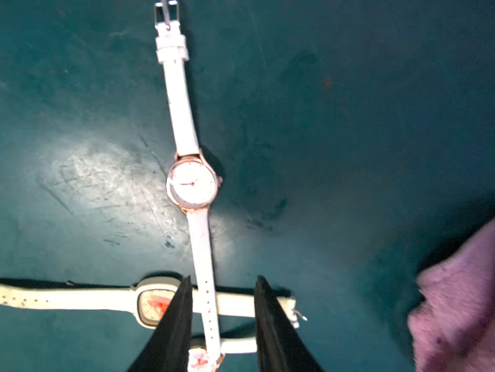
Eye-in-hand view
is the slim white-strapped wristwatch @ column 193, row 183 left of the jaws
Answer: Yep
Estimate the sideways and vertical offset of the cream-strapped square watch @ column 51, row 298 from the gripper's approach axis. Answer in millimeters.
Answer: left by 115 and down by 45
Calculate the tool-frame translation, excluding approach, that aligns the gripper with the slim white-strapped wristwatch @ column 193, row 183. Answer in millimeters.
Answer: left by 16 and up by 30
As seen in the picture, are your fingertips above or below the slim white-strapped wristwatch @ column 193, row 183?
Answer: Below
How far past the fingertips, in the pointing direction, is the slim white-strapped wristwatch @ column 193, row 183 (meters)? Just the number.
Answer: 0.044
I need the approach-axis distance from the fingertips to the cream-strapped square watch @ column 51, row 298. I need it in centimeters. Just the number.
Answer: 2.8
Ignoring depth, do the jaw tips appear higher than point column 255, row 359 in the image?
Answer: Yep
